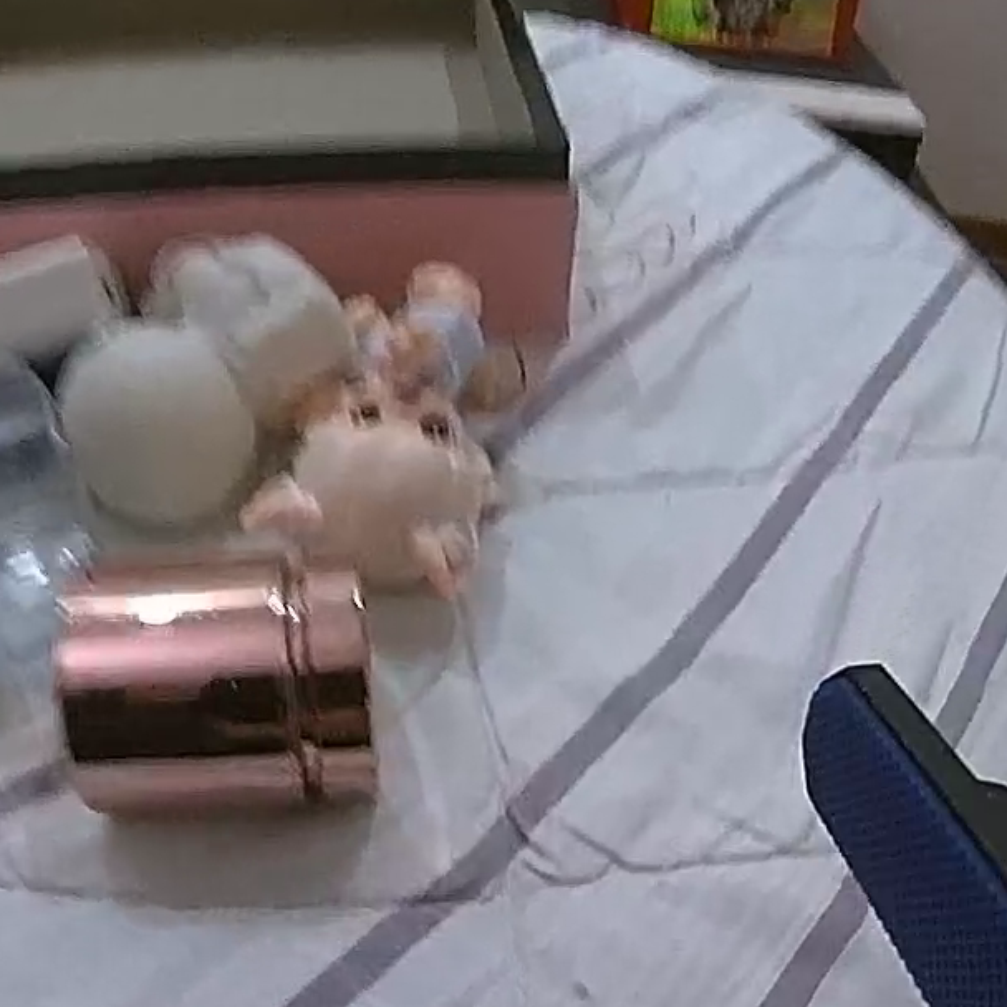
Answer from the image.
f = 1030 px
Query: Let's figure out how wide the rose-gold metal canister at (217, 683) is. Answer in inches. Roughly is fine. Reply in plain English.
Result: The breadth of the rose-gold metal canister at (217, 683) is about 2 inches.
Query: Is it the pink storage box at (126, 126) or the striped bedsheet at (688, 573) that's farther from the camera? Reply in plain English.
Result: Seen from the camera, of the pink storage box at (126, 126) and the striped bedsheet at (688, 573) the further one is the pink storage box.
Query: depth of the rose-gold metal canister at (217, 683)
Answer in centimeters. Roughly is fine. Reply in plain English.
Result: The depth of the rose-gold metal canister at (217, 683) is 16 centimeters.
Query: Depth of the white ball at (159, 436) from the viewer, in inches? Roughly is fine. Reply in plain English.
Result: The distance from the camera to the white ball at (159, 436) is 9 inches.
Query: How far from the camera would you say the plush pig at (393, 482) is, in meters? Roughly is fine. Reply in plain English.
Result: In camera coordinates, the plush pig at (393, 482) has a depth of 0.21 meters.
